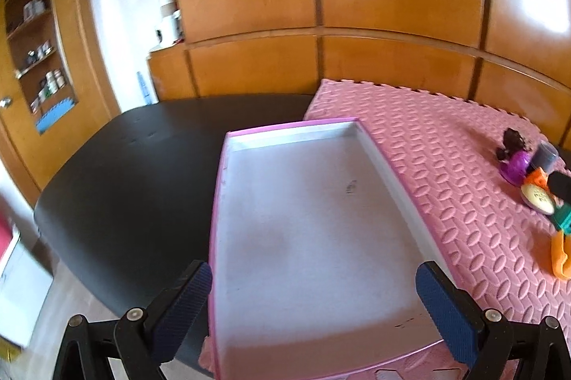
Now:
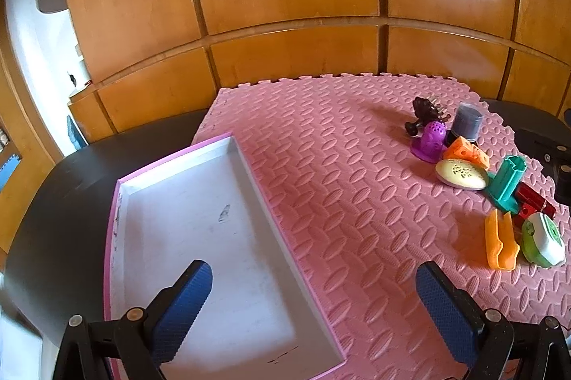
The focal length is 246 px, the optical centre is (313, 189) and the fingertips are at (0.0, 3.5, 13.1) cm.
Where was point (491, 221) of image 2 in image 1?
[557, 239]
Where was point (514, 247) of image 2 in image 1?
out of view
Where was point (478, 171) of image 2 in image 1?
[550, 199]
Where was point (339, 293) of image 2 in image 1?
[455, 272]
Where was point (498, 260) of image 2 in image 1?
[562, 269]
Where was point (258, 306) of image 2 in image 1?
[388, 274]
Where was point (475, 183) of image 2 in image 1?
[547, 207]
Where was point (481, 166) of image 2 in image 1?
[552, 196]
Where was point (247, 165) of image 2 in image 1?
[377, 149]
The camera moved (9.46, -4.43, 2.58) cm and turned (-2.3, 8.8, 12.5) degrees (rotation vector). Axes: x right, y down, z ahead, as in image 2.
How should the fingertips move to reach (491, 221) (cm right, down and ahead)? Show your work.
Same point in image 1: (557, 239)
Lens distortion: too large to triangulate
Depth ≈ 20.2 cm
Right of the camera ≈ 18.4 cm
Down from the camera ≈ 3.2 cm
From the fingertips = (right, down, depth) - fingertips = (18.4, 3.2, 20.2) - (0.0, 3.5, 13.1) = (18.4, -0.3, 7.1) cm
Is that point where the fingertips would close? no
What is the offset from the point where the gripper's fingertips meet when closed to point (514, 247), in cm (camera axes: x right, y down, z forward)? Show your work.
Same point in image 1: out of view, so can't triangulate
Depth ≈ 17.1 cm
Right of the camera ≈ 19.3 cm
Down from the camera ≈ 5.6 cm
From the fingertips = (right, down, depth) - fingertips = (19.3, 5.6, 17.1) - (0.0, 3.5, 13.1) = (19.3, 2.1, 4.0) cm
Is that point where the fingertips would close? no
